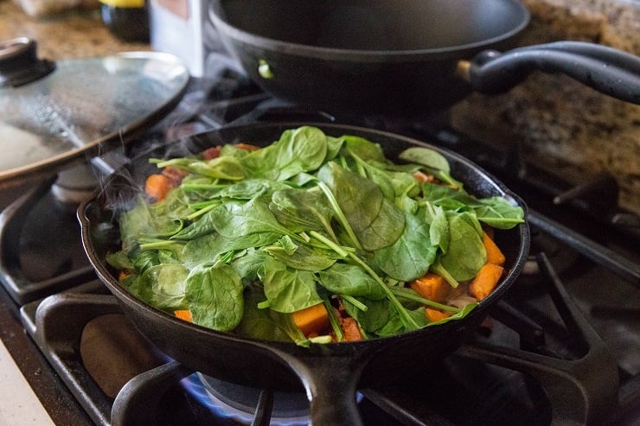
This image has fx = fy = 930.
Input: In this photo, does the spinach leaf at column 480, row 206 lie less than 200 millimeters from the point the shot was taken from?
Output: No.
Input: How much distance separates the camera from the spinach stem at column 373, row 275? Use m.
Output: 0.516 meters.
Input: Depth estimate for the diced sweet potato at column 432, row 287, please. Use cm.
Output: 53.0 centimeters.
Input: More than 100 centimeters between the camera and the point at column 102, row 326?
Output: No.
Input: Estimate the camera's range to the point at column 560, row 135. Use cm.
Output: 76.8 centimeters.
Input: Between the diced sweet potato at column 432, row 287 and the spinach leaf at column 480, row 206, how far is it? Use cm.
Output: 7.4 centimeters.
